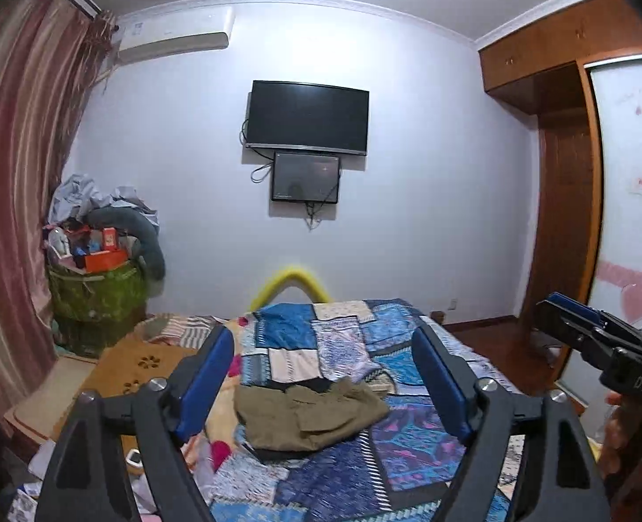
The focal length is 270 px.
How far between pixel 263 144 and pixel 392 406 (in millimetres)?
1440

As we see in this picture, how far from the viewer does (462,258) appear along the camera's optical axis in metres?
1.911

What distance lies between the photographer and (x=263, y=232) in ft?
5.344

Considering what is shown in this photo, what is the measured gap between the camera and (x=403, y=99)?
1.560 m

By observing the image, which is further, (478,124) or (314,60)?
(478,124)

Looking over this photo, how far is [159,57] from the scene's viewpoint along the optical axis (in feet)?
4.001

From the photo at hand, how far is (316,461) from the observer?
0.410m

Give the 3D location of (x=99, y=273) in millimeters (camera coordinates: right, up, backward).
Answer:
(-1165, -68, -1068)

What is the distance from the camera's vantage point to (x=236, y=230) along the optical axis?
1599 millimetres

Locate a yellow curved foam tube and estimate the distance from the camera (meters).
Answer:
[293, 282], 1.721 meters

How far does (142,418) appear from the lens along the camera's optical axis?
0.208 feet

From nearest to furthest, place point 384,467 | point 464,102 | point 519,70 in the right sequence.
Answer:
point 384,467 → point 519,70 → point 464,102

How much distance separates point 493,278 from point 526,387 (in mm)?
1053

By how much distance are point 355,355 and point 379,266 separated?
3.389 ft

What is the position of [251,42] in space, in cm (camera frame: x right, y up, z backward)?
(-46.2, 143.7, -131.4)

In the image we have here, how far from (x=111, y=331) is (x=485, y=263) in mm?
2706

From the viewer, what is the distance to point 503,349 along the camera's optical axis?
5.636ft
